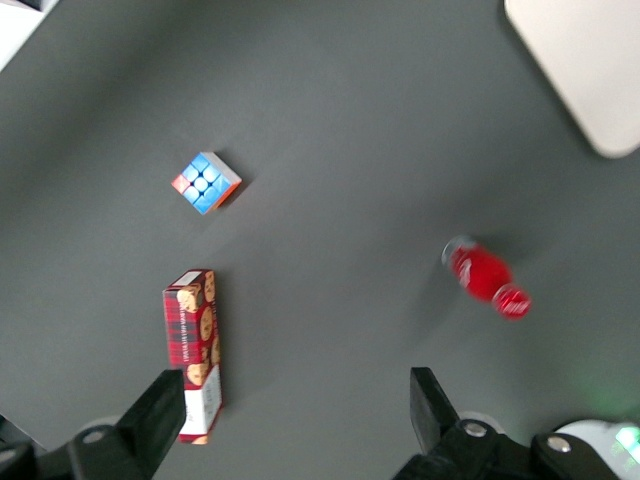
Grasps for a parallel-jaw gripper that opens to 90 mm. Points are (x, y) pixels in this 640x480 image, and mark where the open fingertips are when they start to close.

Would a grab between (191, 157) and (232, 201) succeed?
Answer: Yes

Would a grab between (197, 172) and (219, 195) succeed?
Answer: No

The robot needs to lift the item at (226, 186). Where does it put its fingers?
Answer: [[181, 166], [240, 196]]

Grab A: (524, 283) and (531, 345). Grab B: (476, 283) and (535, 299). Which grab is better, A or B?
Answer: B

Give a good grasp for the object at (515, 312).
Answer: [[480, 307], [517, 273]]

